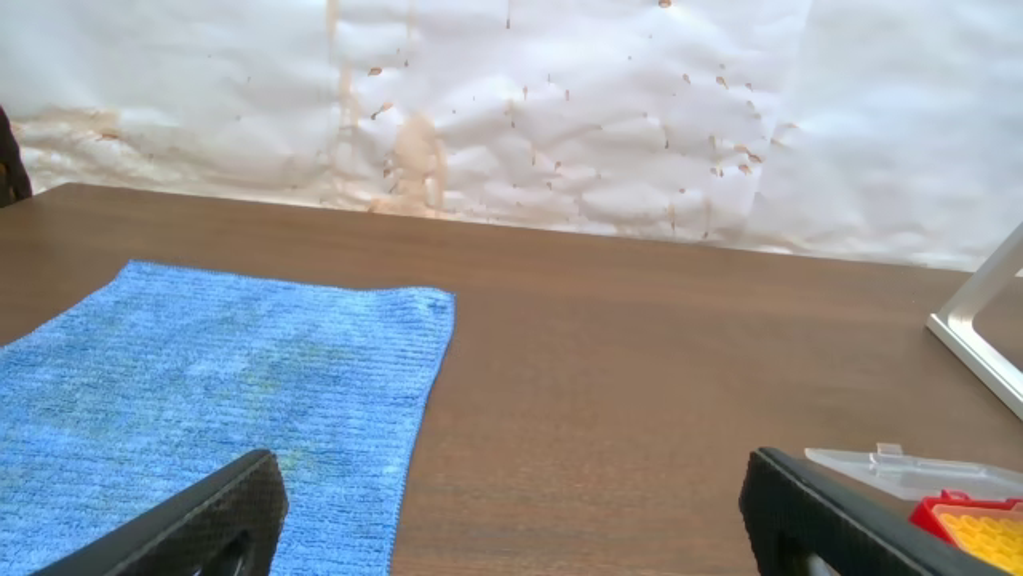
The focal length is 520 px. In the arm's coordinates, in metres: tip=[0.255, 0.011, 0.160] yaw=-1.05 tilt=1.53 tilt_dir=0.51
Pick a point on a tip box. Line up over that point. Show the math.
Tip box: pixel (967, 520)
Spot straight below the gripper: below the image
Offset right in the image ~ 0.217 m
Offset up in the image ~ 0.098 m
Image right, in the arm's axes = (cos(yaw), sin(yaw)) = (cos(-1.05), sin(-1.05)) = (0.498, -0.867)
Image up, in the arm's axes = (-sin(yaw), cos(yaw)) = (0.867, 0.498)
Move = offset right * image right + offset up * image up = 0.217 * (0.498, -0.867) + 0.098 * (0.867, 0.498) = (0.193, -0.139) m
Goal = tip + move = (0.255, 0.011) + (0.193, -0.139) = (0.448, -0.128) m
Distance to move = sqrt(0.193**2 + (-0.139)**2) = 0.238 m
Lined up before the move (within 0.02 m)? 0.238 >= 0.02, so no
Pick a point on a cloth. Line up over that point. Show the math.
Cloth: pixel (210, 399)
Spot straight below the gripper: below the image
Offset right in the image ~ -0.185 m
Offset up in the image ~ 0.179 m
Image right, in the arm's axes = (cos(yaw), sin(yaw)) = (cos(-1.05), sin(-1.05)) = (0.498, -0.867)
Image up, in the arm's axes = (-sin(yaw), cos(yaw)) = (0.867, 0.498)
Move = offset right * image right + offset up * image up = -0.185 * (0.498, -0.867) + 0.179 * (0.867, 0.498) = (0.063, 0.250) m
Goal = tip + move = (0.255, 0.011) + (0.063, 0.250) = (0.318, 0.261) m
Distance to move = sqrt(0.063**2 + 0.250**2) = 0.258 m
Lined up before the move (within 0.02 m)? 0.258 >= 0.02, so no
